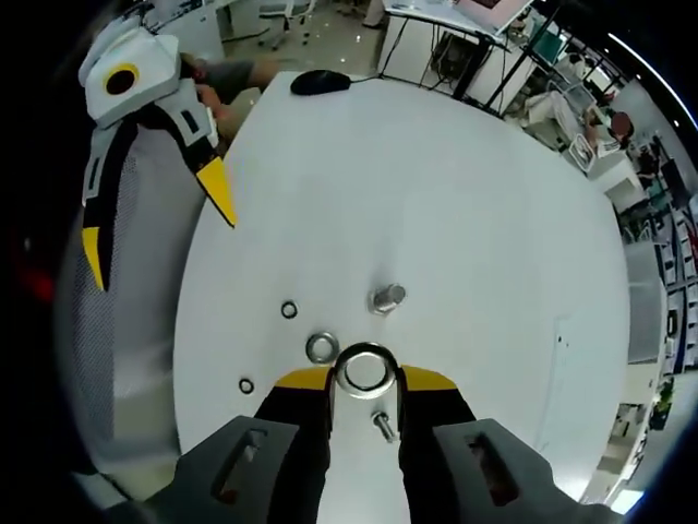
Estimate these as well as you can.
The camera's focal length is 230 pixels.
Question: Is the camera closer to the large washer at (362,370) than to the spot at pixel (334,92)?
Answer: yes

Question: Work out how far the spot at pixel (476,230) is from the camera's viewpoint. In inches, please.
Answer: approximately 11.2 inches

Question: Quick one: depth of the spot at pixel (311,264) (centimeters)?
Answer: approximately 24.9 centimeters

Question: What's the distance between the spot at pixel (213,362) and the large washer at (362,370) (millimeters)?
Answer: approximately 169 millimeters

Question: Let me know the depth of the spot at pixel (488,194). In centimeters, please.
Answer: approximately 30.5 centimeters

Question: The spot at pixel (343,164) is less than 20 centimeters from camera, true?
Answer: no

